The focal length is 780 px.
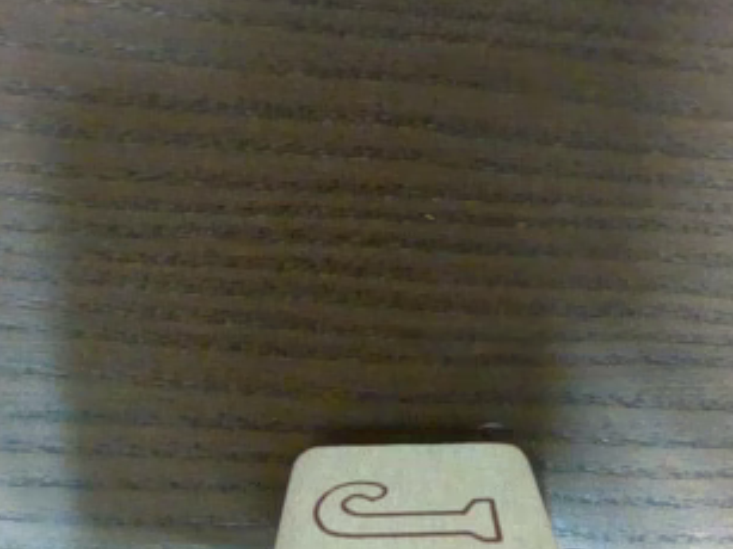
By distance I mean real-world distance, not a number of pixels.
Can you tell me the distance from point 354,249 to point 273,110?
0.063ft

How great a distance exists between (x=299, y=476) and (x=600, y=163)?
0.175 feet

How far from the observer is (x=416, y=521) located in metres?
0.081

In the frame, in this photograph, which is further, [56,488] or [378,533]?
[56,488]

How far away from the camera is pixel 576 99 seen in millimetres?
95

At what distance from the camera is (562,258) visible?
98mm

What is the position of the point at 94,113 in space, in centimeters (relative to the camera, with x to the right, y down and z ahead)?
(-3.2, -1.9, 9.3)

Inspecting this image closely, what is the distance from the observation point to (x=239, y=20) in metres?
0.092

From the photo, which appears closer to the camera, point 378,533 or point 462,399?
point 378,533

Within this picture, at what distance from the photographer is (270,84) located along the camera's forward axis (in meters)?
0.093

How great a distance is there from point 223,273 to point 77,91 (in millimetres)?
27

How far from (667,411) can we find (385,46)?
0.060 meters

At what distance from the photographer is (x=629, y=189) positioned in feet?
0.318

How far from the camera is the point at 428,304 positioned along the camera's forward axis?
98mm

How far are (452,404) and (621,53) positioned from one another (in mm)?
48

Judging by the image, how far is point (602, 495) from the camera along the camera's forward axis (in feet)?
0.340

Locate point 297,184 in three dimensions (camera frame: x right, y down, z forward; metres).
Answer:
(-0.008, -0.011, 0.095)

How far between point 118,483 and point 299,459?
2.5 cm

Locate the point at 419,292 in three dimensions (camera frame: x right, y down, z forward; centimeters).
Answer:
(0.7, 0.2, 9.8)

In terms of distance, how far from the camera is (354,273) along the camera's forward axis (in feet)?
0.320
